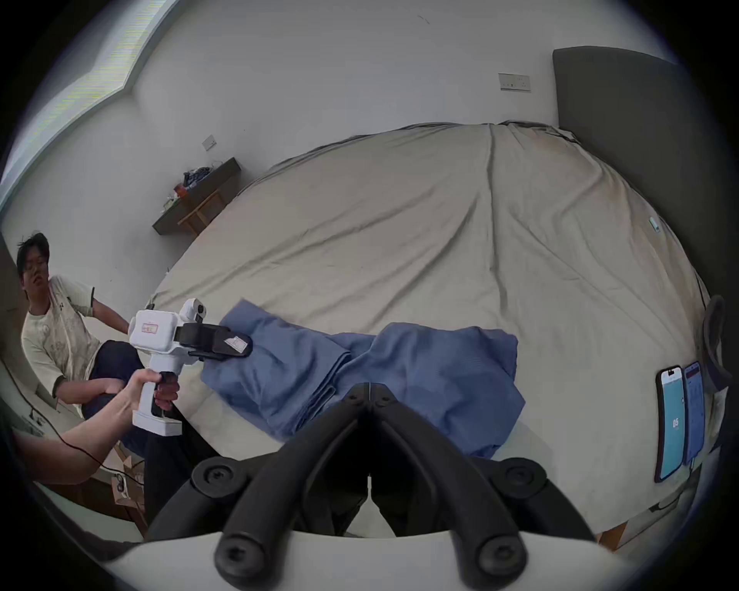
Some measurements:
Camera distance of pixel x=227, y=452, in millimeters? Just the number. 225
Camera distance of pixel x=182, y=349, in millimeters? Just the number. 229
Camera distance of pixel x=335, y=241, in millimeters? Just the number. 444
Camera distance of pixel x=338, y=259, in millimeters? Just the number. 404
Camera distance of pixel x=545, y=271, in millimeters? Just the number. 256
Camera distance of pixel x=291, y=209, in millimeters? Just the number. 645
